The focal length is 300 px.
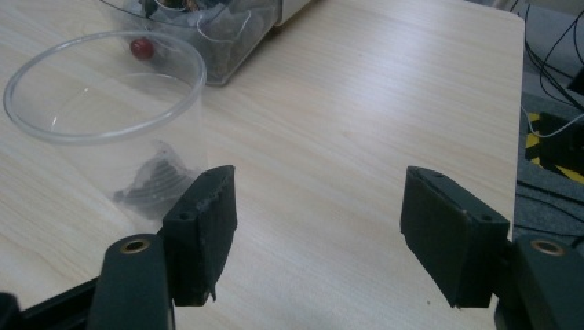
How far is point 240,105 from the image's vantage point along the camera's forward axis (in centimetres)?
25.2

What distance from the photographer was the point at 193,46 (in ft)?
0.74

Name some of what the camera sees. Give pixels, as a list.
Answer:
- cup (113, 129)

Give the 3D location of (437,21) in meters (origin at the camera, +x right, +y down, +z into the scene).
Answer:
(0.184, -0.181, 0.375)

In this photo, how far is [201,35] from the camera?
0.22 meters

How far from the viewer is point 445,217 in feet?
0.25

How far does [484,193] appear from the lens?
213 mm

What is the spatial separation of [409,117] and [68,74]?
0.24 meters

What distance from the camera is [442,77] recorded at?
0.30 meters

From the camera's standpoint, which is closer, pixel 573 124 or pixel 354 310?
pixel 354 310

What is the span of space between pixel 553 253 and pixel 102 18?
412 mm

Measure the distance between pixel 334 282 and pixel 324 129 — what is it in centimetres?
11.9

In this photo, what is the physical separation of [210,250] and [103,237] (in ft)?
0.45

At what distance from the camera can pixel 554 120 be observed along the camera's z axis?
130.2 centimetres

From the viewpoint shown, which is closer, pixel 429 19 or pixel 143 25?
pixel 143 25

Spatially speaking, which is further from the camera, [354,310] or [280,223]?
[280,223]

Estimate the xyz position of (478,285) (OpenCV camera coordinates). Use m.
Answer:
(0.044, 0.029, 0.070)

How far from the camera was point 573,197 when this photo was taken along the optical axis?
111.3cm
